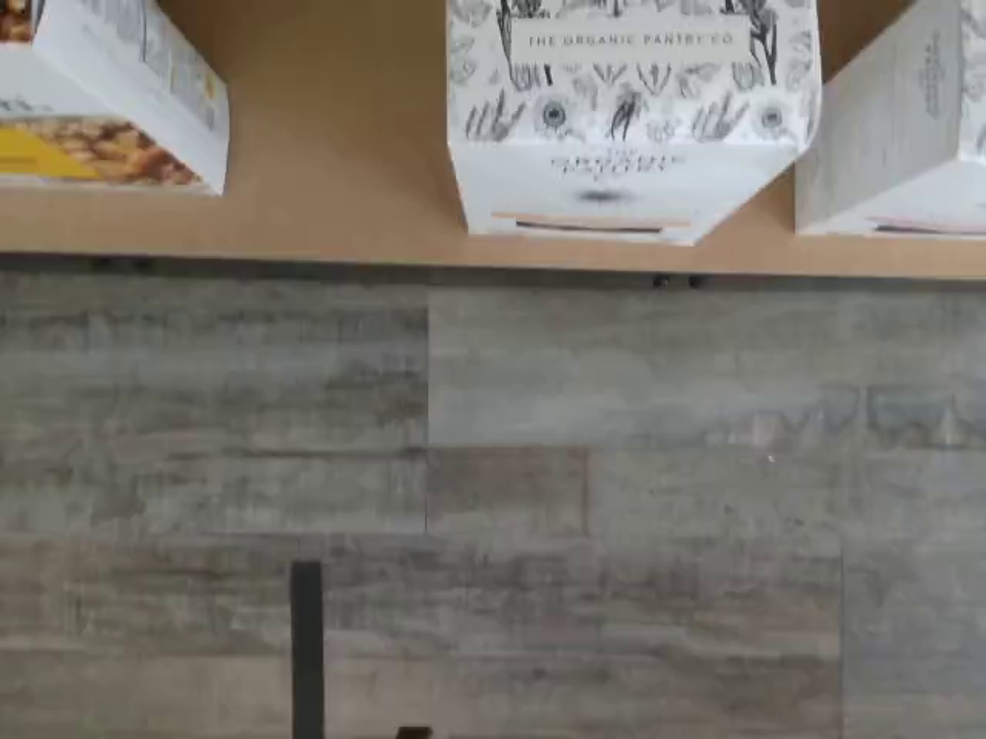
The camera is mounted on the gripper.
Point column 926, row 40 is 6.1 inches above the shelf.
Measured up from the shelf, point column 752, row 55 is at 7.4 inches.
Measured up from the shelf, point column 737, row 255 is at 0.0 inches.
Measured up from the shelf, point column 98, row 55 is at 6.3 inches.
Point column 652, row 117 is 7.2 inches above the shelf.
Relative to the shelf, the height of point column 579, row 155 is 6.6 inches.
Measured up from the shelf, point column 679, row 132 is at 7.2 inches.
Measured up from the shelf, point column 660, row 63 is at 7.4 inches.
